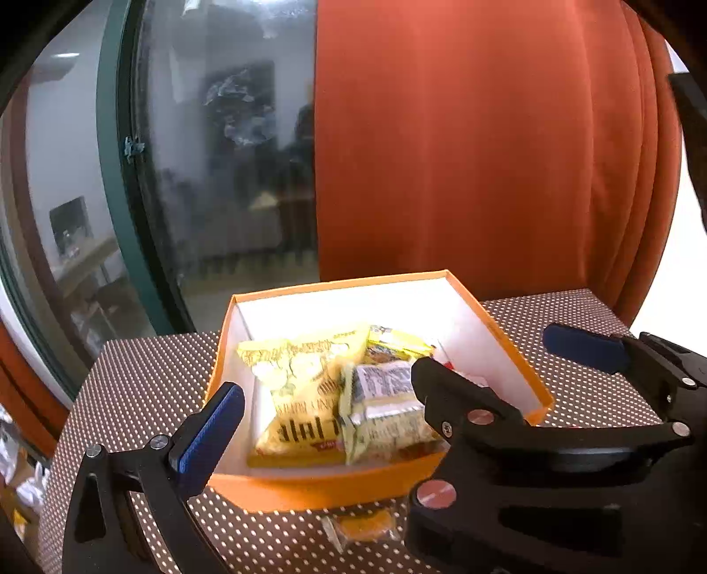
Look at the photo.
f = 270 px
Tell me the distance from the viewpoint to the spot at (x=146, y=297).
49.0 centimetres

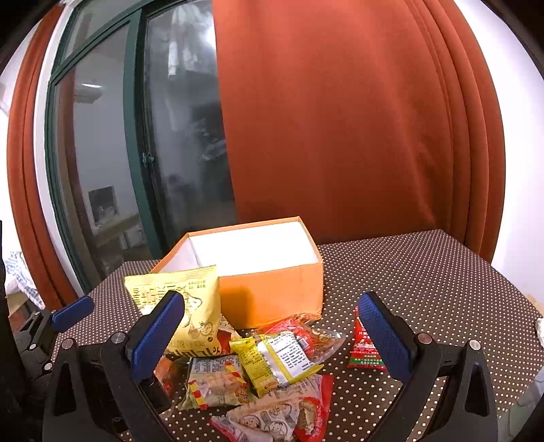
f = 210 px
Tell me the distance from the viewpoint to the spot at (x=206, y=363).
23.6 centimetres

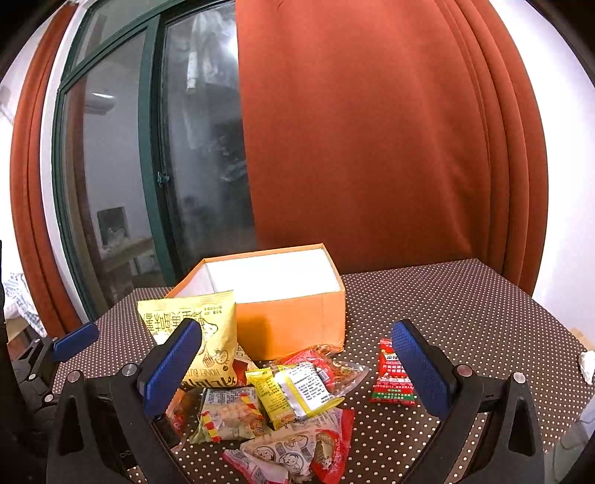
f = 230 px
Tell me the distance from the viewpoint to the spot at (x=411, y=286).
52.0 centimetres

